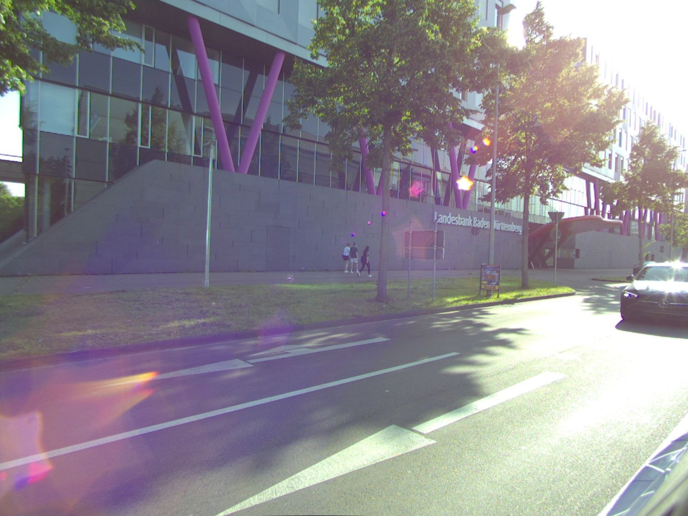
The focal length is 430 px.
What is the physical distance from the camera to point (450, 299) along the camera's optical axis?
13.6 meters

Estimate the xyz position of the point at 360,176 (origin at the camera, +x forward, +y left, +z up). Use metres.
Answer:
(29.70, -1.09, 5.47)

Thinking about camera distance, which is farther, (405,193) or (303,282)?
(405,193)

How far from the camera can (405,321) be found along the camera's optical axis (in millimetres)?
9991

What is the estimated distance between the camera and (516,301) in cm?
1487

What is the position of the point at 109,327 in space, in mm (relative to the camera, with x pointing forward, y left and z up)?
(7387, 4197, -1191)

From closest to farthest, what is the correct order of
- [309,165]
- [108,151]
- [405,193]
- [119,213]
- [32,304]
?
1. [32,304]
2. [119,213]
3. [108,151]
4. [309,165]
5. [405,193]

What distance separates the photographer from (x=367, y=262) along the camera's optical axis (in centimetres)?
2279

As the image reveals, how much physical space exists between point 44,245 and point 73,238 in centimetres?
101

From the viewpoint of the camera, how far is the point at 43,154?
57.4 ft

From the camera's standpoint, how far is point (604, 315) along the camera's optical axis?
38.7 feet

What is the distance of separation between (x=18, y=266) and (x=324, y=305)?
12312 mm

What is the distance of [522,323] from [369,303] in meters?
3.87

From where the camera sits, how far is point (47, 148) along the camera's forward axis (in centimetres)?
1759

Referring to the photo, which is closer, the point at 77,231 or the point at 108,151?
the point at 77,231

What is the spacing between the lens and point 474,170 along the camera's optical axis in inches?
1464

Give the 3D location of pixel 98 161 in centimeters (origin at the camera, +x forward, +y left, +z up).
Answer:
(1889, 1129, 425)

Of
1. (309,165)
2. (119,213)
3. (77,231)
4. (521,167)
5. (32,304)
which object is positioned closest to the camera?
(32,304)

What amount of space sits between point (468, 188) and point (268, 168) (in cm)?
1922

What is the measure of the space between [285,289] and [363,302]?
134 inches

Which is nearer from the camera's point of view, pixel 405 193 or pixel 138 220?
pixel 138 220

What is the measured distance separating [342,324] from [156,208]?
12909 millimetres

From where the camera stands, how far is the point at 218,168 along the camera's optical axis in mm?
20562
